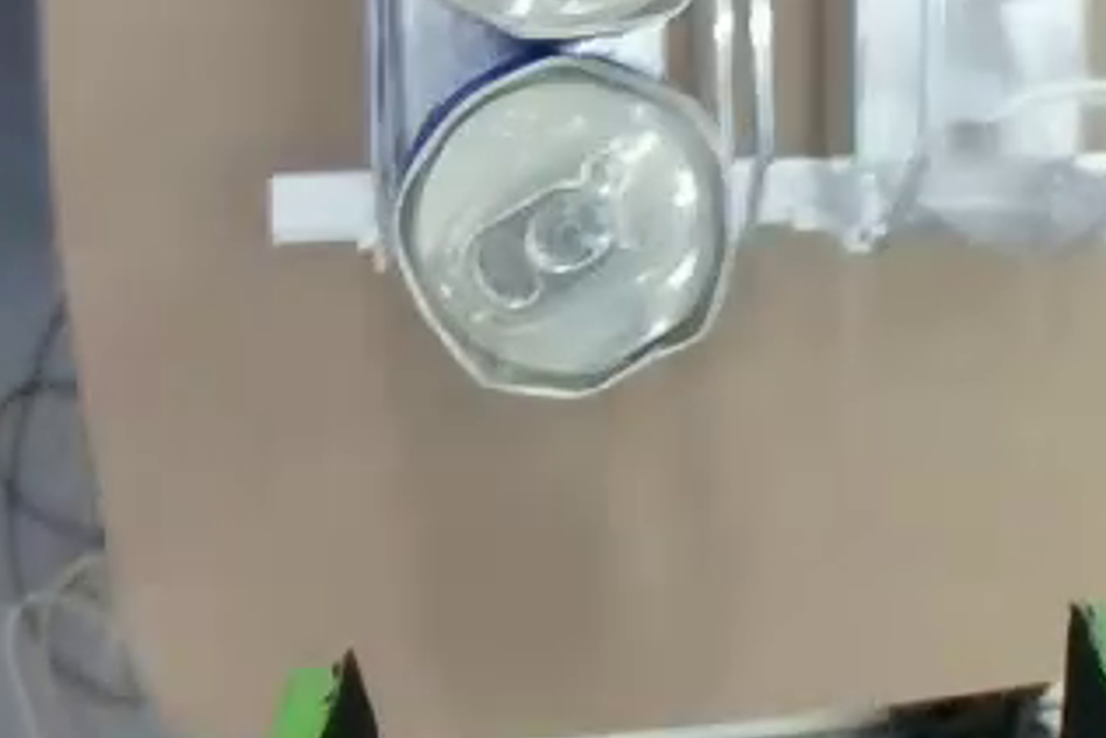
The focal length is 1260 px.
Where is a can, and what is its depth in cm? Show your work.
Position in the image: (561, 215)
Endpoints: (414, 297), (720, 144)
Size in the image = √((720 − 414)² + (297 − 144)²) = 342 px
Real size ≈ 5.2 cm
Depth = focal length × real size / size in the image = 1260 × 5.2 / 342 = 19.2 cm
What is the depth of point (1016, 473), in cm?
37.1
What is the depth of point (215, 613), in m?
0.340
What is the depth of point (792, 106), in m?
0.329
